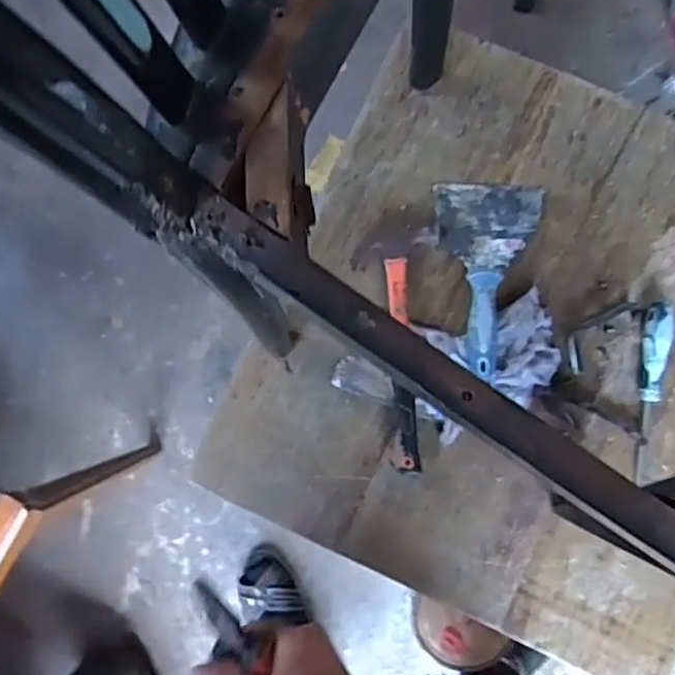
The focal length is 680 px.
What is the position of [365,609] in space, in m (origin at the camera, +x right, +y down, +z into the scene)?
(0.049, 0.477, 1.171)

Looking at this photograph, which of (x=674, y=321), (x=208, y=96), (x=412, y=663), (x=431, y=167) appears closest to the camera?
(x=208, y=96)

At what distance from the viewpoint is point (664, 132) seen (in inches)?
30.36

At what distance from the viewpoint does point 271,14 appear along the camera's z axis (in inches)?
14.66

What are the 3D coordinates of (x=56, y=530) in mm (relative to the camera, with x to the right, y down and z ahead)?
(-504, 348, 1241)

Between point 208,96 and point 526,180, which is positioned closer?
point 208,96

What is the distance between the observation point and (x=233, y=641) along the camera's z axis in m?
0.478

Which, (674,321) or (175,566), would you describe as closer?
(674,321)

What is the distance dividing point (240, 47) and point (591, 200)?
0.521 meters

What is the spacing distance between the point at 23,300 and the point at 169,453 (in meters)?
0.409

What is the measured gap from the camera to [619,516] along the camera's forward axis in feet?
1.005

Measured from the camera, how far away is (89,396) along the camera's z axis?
127.0 cm

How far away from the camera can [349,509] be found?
73.0 cm

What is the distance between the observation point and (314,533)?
73.2 centimetres

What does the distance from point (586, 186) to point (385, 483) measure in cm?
40.6

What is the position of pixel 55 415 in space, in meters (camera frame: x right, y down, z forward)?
(-0.507, 0.143, 1.257)

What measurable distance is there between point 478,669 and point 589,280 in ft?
1.940

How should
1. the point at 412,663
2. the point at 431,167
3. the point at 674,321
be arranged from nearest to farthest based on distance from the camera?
the point at 674,321 → the point at 431,167 → the point at 412,663

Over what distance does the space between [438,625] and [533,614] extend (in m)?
0.317

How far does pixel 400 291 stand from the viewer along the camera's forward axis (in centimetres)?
74.4

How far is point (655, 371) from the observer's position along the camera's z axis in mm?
706

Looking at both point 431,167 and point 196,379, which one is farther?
point 196,379

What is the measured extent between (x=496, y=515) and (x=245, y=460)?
0.909 feet
